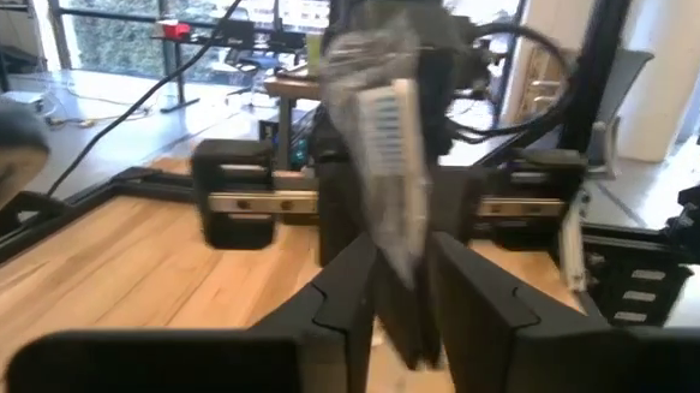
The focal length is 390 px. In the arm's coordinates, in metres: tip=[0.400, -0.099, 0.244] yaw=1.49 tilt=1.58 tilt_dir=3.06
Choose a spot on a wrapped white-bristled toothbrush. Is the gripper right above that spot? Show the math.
Wrapped white-bristled toothbrush: at (392, 165)
Spot straight below the gripper: below the image
Offset right in the image: about -0.006 m
Offset up in the image: about 0.011 m
Image right, in the arm's axes = (cos(yaw), sin(yaw)) = (cos(1.49), sin(1.49)) = (0.081, 0.997)
Image up, in the arm's axes = (-sin(yaw), cos(yaw)) = (-0.997, 0.081)
Move = offset right * image right + offset up * image up = -0.006 * (0.081, 0.997) + 0.011 * (-0.997, 0.081) = (-0.011, -0.005) m
New position = tip + move = (0.400, -0.099) + (-0.011, -0.005) = (0.389, -0.104) m
Distance to move = sqrt((-0.011)^2 + (-0.005)^2) = 0.012 m
Lined up (within 0.02 m)? 0.012 < 0.02, so yes
